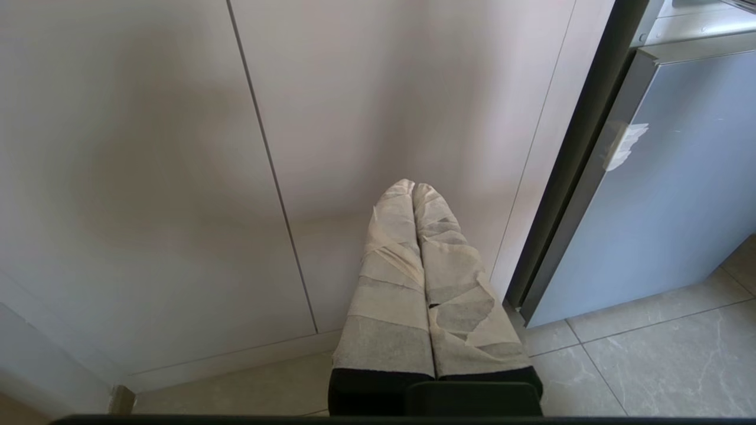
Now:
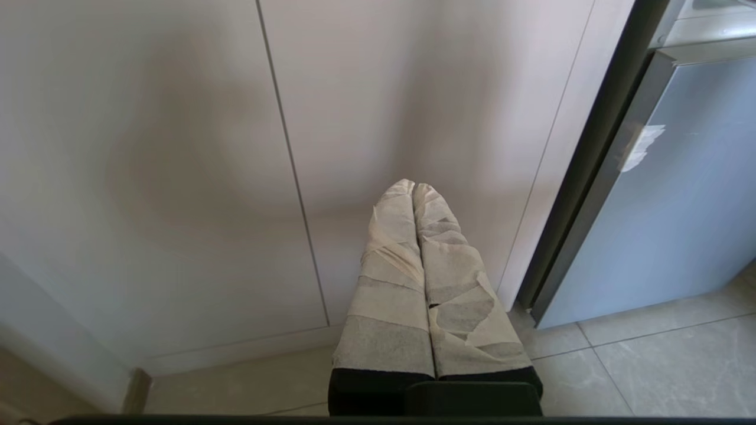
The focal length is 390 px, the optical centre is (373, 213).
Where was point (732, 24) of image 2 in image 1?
[711, 21]
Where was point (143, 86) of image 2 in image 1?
[111, 95]
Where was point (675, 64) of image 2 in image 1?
[657, 62]
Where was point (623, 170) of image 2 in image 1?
[609, 169]
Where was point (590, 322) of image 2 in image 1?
[578, 318]
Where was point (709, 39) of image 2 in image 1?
[689, 36]
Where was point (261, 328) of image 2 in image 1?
[248, 338]
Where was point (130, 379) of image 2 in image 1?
[112, 397]
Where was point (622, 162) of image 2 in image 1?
[607, 160]
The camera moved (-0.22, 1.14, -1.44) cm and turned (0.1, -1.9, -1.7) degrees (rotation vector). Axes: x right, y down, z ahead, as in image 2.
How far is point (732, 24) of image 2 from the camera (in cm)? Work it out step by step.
Match in image 1: (711, 21)
Lens distortion: small
With the camera's turn undone = (711, 21) rotated by (-0.1, 1.9, 1.7) degrees = (740, 27)
Parallax in x = 740 − 732 = 8 px, too small to triangulate
Estimated depth ≈ 58.1 cm
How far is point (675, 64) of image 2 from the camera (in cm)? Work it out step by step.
Match in image 1: (657, 62)
Lens distortion: small
With the camera's turn undone = (657, 62) rotated by (-0.1, 1.9, 1.7) degrees = (682, 68)
Parallax in x = 682 − 675 = 7 px, too small to triangulate
Estimated depth ≈ 53.7 cm
